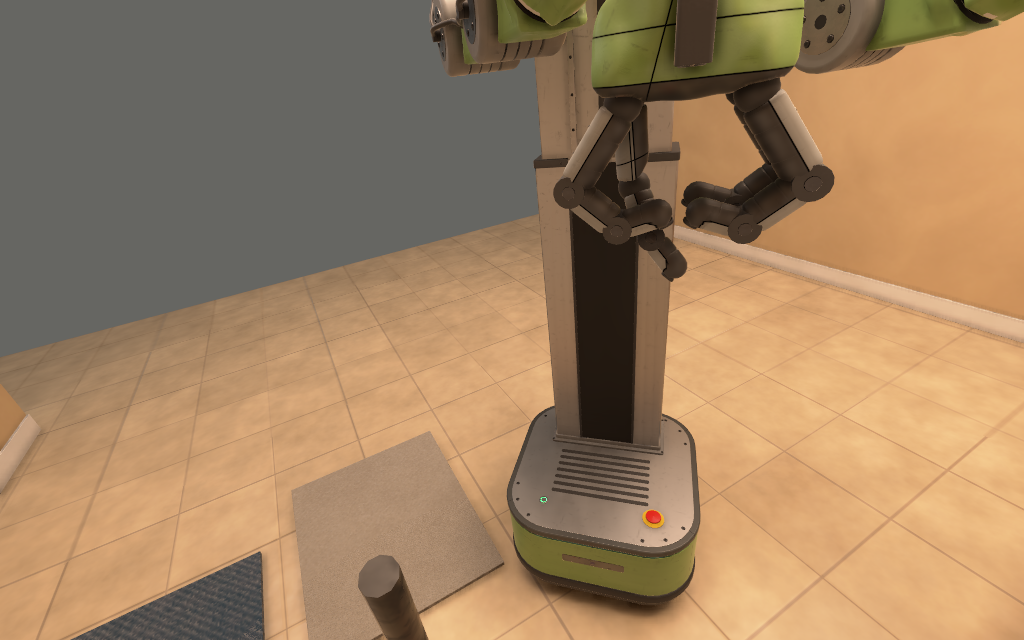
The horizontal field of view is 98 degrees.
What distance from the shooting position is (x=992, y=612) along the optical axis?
99.5cm

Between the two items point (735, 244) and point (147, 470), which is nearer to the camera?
point (147, 470)

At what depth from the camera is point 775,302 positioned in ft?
7.471

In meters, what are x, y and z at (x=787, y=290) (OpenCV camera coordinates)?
(1.461, -0.156, 2.372)

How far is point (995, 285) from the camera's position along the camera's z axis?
1.809 m

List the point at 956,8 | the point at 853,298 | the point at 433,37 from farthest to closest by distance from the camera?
the point at 853,298 > the point at 433,37 > the point at 956,8

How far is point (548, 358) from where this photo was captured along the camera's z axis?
6.772 feet

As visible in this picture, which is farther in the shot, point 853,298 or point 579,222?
point 853,298

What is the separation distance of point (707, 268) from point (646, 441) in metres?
1.867

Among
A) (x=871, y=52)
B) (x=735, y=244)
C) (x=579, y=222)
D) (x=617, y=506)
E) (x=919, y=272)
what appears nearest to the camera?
(x=871, y=52)

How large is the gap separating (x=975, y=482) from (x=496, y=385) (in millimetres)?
1546

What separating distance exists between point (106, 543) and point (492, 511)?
1243mm

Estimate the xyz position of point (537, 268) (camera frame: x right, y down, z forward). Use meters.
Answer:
(0.172, -0.348, 3.019)

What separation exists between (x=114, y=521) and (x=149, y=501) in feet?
0.331

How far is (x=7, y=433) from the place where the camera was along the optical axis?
6.011ft

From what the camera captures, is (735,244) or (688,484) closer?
(688,484)

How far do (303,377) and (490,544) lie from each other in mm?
1349

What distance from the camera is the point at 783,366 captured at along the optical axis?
182.4 centimetres

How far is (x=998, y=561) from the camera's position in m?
1.086

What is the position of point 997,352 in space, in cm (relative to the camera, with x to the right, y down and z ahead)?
(190.3, 12.7, 175.3)

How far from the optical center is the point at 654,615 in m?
1.066

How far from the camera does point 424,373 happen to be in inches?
81.50

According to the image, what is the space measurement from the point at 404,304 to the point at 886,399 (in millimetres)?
2341
